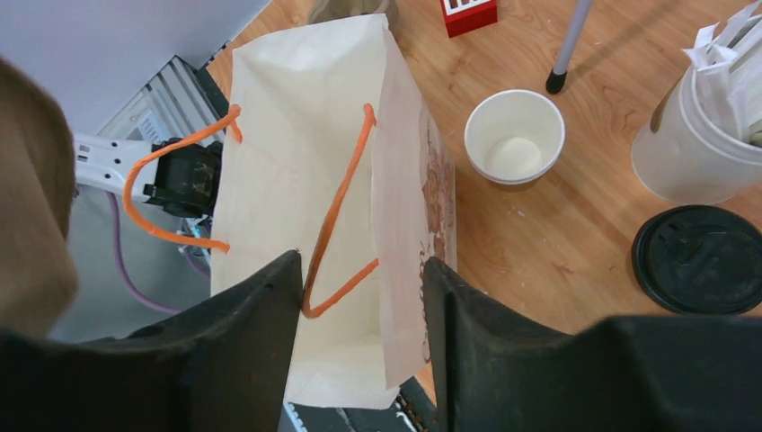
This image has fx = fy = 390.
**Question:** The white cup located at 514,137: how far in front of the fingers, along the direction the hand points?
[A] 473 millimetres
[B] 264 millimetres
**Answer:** [B]

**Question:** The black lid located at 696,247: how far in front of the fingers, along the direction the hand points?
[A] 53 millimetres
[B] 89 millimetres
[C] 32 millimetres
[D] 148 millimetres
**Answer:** [B]

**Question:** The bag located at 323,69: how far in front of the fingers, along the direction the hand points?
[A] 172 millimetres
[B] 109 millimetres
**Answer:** [A]

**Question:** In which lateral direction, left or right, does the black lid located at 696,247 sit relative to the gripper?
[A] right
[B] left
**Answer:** [A]

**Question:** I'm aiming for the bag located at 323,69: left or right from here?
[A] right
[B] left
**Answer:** [B]

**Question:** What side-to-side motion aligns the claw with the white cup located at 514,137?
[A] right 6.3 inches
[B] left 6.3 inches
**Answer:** [A]

